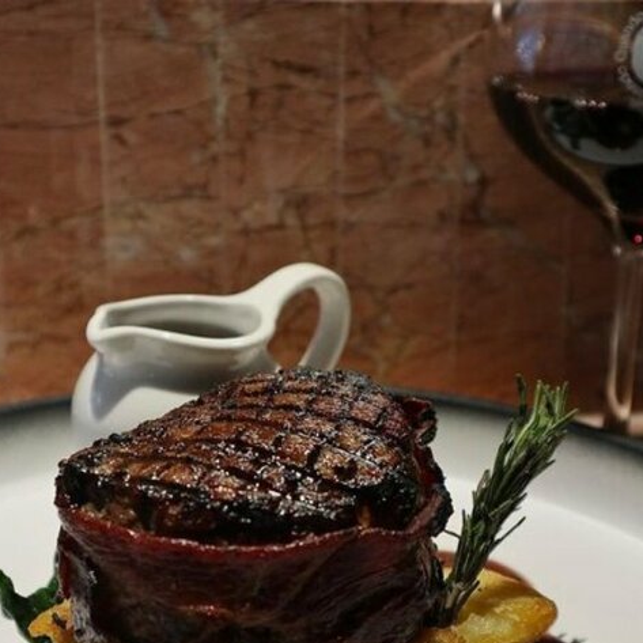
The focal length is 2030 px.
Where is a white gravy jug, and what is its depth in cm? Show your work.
Position in the image: (195, 347)
Opposite edges: (72, 396), (347, 292)
Apparent size = √((347 - 72)² + (396 - 292)²) = 294 px
Real size ≈ 8.1 cm
Distance = focal length · real size / apparent size = 2030 · 8.1 / 294 = 55.9 cm
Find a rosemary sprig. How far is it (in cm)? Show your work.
Position in the image: (506, 488)
Opposite edges: (441, 624), (555, 388)
Apparent size = √((555 - 441)² + (624 - 388)²) = 262 px
Real size ≈ 6.6 cm
Distance = focal length · real size / apparent size = 2030 · 6.6 / 262 = 51.1 cm
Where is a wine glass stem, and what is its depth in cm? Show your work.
Position in the image: (624, 336)
Opposite edges: (615, 431), (634, 248)
Apparent size = √((634 - 615)² + (431 - 248)²) = 184 px
Real size ≈ 5.8 cm
Distance = focal length · real size / apparent size = 2030 · 5.8 / 184 = 64.0 cm
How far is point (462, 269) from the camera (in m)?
0.661
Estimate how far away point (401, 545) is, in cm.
45.6
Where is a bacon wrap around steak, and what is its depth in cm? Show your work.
Position in the image: (257, 533)
Opposite edges: (61, 579), (442, 487)
Apparent size = √((442 - 61)² + (579 - 487)²) = 392 px
Real size ≈ 8.9 cm
Distance = focal length · real size / apparent size = 2030 · 8.9 / 392 = 46.1 cm
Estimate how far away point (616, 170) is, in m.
0.576
